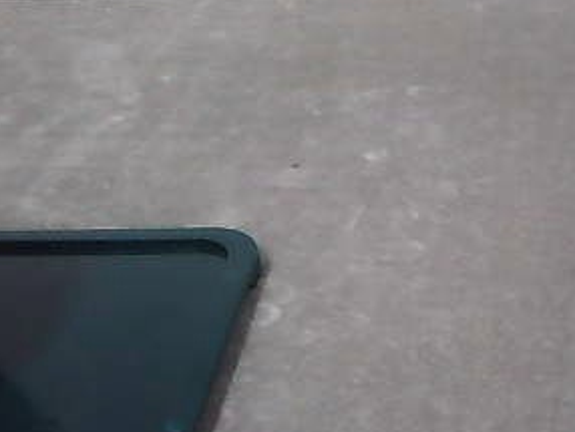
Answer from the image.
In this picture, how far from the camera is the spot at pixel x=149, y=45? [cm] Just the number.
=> 62.7
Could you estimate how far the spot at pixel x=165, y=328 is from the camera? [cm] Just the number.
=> 34.6
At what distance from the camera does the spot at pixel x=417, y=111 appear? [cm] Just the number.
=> 49.8
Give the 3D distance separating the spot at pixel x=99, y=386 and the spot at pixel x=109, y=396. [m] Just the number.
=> 0.007
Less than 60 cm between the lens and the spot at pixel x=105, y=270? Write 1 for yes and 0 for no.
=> 1
